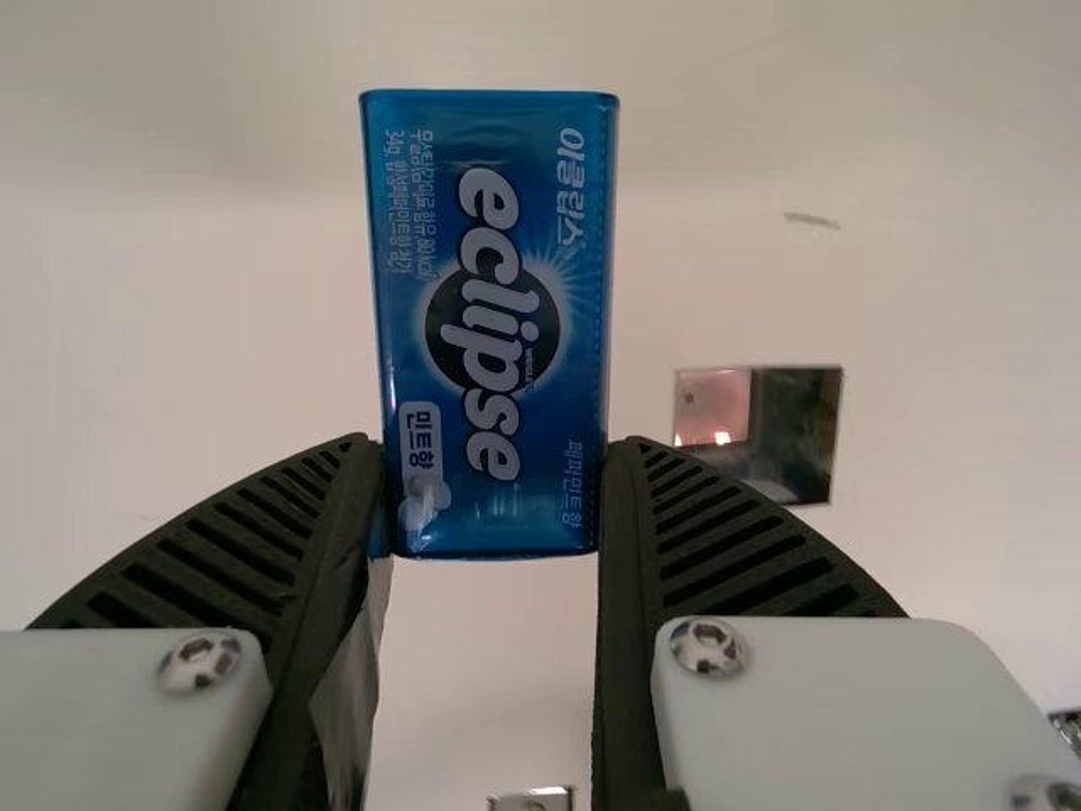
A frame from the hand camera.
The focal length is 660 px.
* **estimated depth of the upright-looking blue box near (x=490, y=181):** 10 cm
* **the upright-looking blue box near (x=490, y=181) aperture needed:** 4 cm
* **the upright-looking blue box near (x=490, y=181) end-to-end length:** 8 cm
